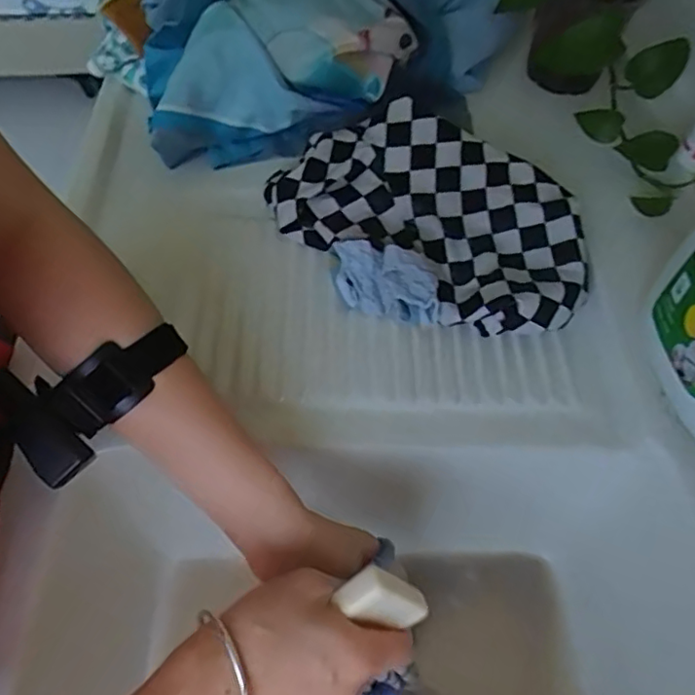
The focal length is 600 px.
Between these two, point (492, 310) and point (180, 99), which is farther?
point (180, 99)

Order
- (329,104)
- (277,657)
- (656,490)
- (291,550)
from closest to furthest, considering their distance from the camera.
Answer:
1. (277,657)
2. (291,550)
3. (656,490)
4. (329,104)

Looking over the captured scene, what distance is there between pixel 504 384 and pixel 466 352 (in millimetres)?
39

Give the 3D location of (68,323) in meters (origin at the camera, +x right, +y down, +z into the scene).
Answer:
(-0.143, -0.012, 0.314)

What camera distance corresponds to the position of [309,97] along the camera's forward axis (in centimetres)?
57.4

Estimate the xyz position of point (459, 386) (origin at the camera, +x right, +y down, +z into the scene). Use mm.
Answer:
(88, 31, 468)

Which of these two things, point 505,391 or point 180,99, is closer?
point 505,391

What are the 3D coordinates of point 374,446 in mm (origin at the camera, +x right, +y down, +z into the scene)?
(20, 73, 446)

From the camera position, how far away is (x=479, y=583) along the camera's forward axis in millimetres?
542

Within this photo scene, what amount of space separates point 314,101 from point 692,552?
498 millimetres

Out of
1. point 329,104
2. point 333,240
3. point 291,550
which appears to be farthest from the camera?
point 329,104

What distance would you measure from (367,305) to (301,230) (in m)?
0.09

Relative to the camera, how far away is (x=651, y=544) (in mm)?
456

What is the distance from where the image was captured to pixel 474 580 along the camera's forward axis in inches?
21.37

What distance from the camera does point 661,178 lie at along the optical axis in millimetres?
589

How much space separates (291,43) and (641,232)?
393 millimetres

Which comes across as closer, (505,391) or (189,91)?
(505,391)

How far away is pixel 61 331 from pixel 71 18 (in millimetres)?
2352

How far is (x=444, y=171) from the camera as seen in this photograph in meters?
0.54

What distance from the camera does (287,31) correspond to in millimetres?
543

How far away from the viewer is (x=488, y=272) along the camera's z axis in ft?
1.67

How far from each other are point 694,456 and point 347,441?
246 mm

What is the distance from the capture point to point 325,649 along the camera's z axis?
299 millimetres
